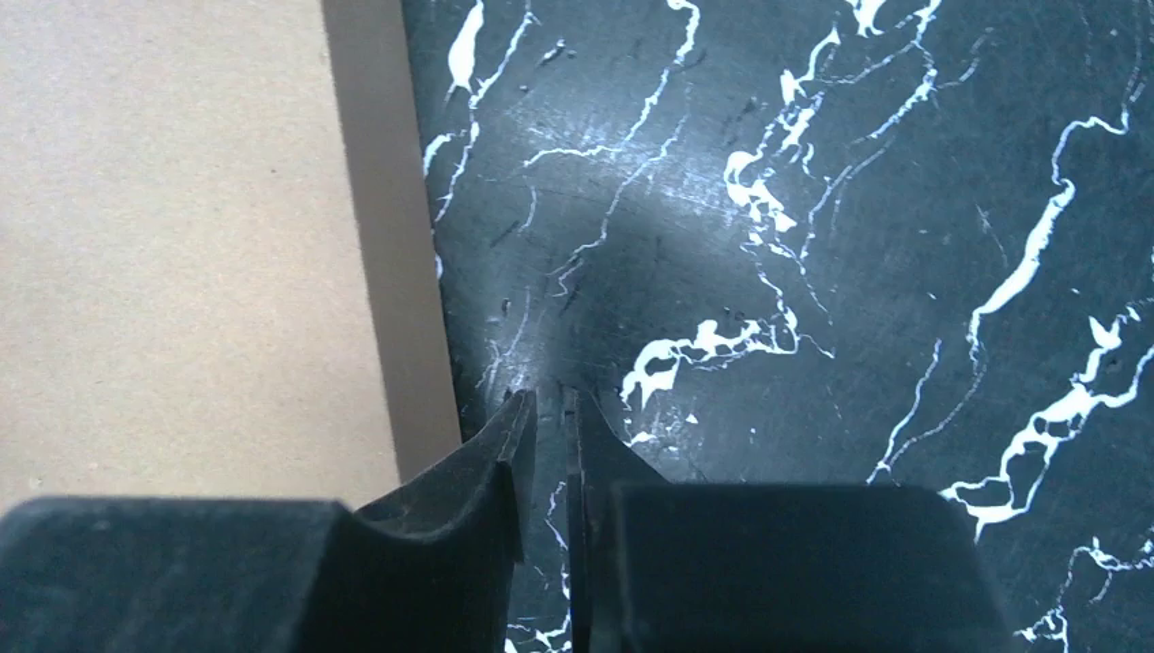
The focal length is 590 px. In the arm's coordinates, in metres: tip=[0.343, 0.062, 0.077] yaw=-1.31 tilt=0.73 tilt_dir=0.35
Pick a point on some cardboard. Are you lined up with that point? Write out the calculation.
Cardboard: pixel (226, 357)
Where the gripper would land if it went straight down: (568, 357)
Offset right in the image ≈ -0.084 m
Offset up in the image ≈ 0.011 m
Image right, in the arm's axes = (cos(yaw), sin(yaw)) = (cos(-1.31), sin(-1.31)) = (0.258, -0.966)
Image up, in the arm's axes = (-sin(yaw), cos(yaw)) = (0.966, 0.258)
Move = offset right × image right + offset up × image up = -0.084 × (0.258, -0.966) + 0.011 × (0.966, 0.258) = (-0.011, 0.084) m
Goal = tip + move = (0.343, 0.062) + (-0.011, 0.084) = (0.332, 0.146) m
Distance to move = √((-0.011)² + 0.084²) = 0.085 m
Lined up (within 0.02 m)? 0.085 ≥ 0.02, so no
